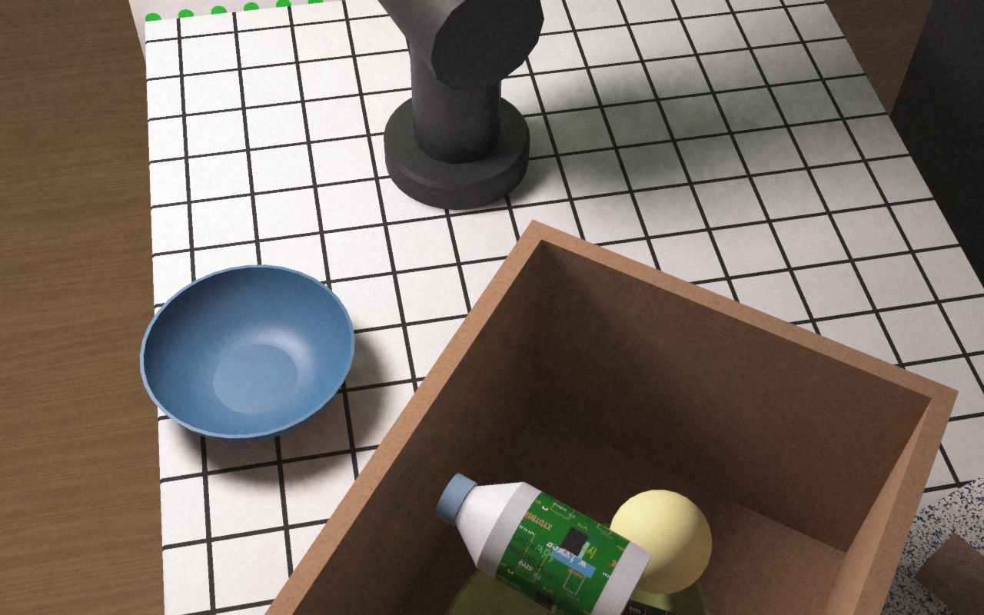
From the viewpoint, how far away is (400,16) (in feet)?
3.354

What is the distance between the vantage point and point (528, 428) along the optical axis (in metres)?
1.003

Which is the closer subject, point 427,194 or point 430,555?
point 430,555

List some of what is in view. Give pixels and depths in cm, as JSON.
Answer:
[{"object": "ball", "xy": [666, 538], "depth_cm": 76.5}]

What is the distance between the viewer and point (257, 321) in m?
1.057

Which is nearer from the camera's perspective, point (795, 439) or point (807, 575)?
point (795, 439)

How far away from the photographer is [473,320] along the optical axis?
79.8 centimetres

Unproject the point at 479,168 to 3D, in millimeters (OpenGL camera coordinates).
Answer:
(-12, 129, -1138)

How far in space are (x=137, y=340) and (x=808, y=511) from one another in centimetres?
145.5

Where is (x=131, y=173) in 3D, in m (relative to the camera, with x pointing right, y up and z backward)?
(-0.689, 0.256, -2.341)

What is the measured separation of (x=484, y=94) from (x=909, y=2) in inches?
75.38

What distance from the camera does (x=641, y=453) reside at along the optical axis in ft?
3.206

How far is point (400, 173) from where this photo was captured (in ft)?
3.750

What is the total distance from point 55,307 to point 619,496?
1.469 metres

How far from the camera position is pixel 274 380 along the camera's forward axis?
102.8 centimetres

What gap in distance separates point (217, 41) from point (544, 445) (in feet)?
1.947

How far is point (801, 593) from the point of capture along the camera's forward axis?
0.919m

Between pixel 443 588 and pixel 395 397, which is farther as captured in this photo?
pixel 395 397
